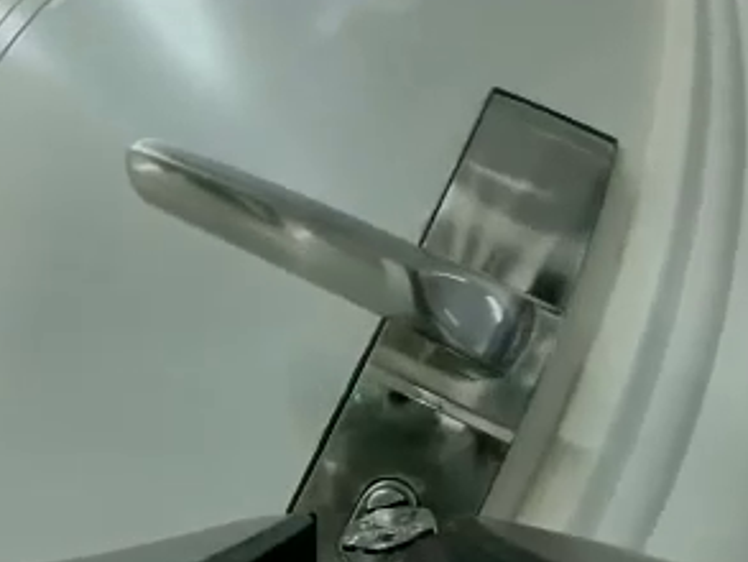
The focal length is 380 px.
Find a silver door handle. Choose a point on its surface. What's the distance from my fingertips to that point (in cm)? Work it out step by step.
Where the fingertips would meet: at (351, 510), depth ≈ 10.7 cm
Silver door handle: at (455, 307), depth ≈ 9.2 cm
Ahead = object depth - fingertip depth = 9.2 - 10.7 = -1.5 cm
Right of the fingertips ≈ 2.7 cm
Down from the fingertips ≈ -5.8 cm
Distance = √(ahead² + right² + down²) = √((-1.5)² + 2.7² + (-5.8)²) = 6.6 cm
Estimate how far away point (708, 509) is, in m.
0.101
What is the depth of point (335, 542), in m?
0.138
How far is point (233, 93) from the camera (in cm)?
18.8
